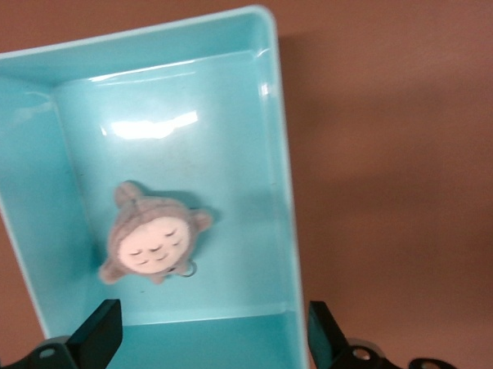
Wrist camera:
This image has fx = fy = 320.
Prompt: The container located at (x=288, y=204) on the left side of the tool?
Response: no

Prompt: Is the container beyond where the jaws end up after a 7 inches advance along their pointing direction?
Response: no

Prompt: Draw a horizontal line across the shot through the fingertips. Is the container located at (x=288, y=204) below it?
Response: no

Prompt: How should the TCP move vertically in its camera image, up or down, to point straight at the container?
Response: up

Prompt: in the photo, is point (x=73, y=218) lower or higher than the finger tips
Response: higher

